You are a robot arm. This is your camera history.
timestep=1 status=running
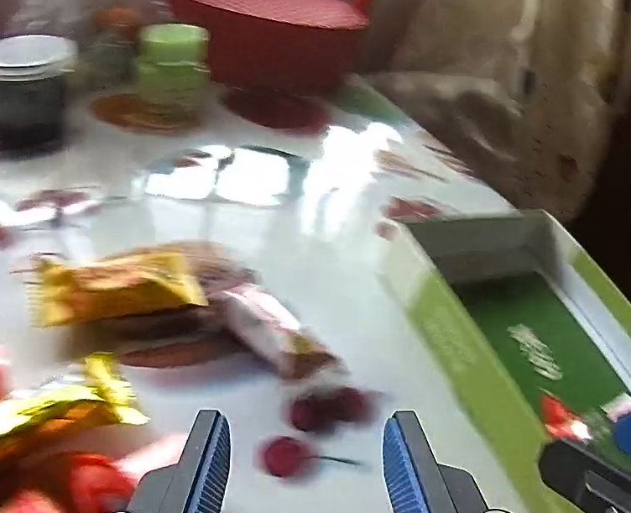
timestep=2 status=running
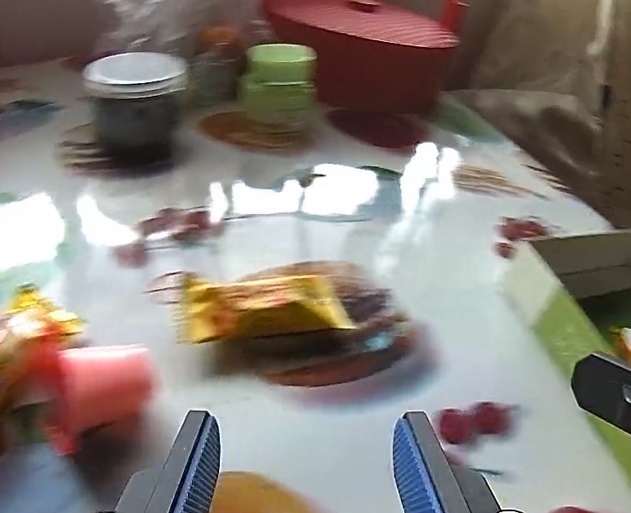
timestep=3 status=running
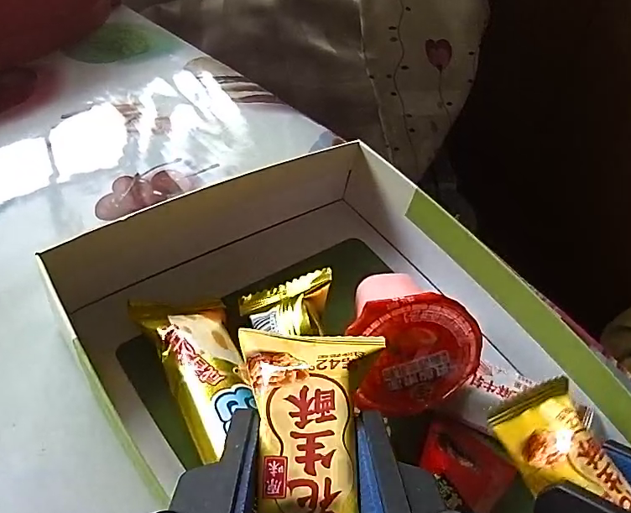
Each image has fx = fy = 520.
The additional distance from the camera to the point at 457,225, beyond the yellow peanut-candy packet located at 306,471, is 100 mm.
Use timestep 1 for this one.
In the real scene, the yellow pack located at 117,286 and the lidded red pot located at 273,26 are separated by 305 mm, point to point.
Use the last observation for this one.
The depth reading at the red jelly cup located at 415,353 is 158 mm.
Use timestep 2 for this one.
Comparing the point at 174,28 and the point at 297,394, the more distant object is the point at 174,28.
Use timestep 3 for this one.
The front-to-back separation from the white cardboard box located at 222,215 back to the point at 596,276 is 670 mm.
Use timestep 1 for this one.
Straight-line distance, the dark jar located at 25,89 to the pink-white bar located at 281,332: 249 mm.
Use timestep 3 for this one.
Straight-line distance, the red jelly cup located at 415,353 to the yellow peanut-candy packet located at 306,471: 68 mm.
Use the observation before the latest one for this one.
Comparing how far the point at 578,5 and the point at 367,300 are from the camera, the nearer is the point at 367,300.
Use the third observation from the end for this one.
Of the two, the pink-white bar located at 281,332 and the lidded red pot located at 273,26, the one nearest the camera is the pink-white bar.
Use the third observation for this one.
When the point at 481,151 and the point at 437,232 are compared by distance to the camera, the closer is the point at 437,232.
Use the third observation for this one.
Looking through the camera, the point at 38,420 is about 150 mm away.
